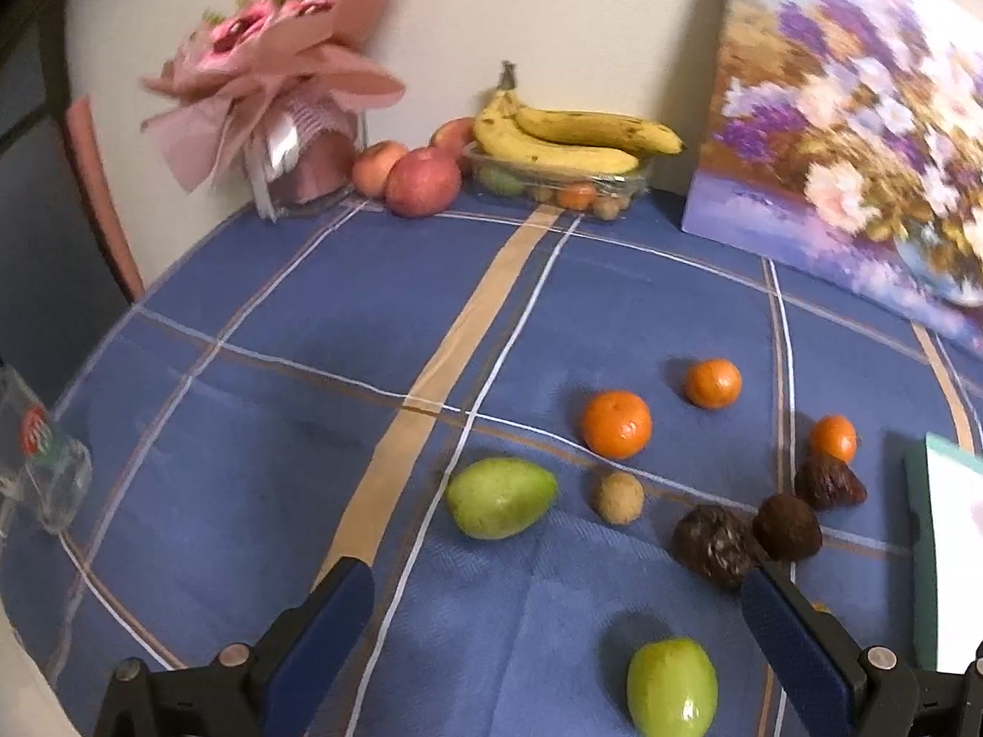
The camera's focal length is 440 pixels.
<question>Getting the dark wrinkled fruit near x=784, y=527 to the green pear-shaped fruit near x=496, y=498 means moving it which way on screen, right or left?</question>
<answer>Left</answer>
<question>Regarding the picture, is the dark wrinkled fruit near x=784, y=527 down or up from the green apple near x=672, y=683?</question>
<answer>Up</answer>
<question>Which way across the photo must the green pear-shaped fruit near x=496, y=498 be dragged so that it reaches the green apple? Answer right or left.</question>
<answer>Right</answer>
